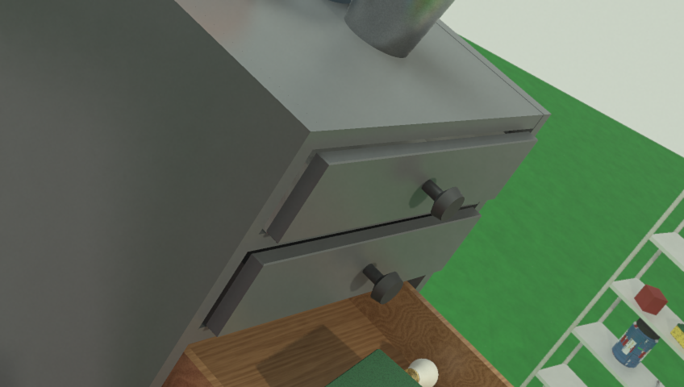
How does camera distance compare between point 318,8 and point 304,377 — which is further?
point 304,377

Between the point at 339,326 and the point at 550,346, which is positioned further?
the point at 550,346

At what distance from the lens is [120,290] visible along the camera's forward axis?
0.772 metres

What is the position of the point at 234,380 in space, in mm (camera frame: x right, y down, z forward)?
(-83, 145, 871)

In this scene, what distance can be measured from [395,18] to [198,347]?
296 mm

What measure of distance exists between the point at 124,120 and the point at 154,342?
0.150m

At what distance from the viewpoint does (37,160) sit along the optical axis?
0.806m

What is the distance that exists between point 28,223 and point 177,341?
6.18 inches

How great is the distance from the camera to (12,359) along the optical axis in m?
0.841

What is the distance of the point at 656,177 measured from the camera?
5571 millimetres

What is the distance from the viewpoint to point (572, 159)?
5.088 metres

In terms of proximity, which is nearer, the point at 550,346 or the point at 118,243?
the point at 118,243

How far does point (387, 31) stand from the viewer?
850 millimetres

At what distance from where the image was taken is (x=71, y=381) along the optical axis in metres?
0.807

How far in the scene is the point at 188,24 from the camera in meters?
0.717

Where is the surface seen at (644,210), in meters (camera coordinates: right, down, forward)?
(1.348, 0.077, 5.045)

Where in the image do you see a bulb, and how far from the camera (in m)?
[423, 372], 0.983 m

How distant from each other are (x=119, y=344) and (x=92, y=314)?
32 mm
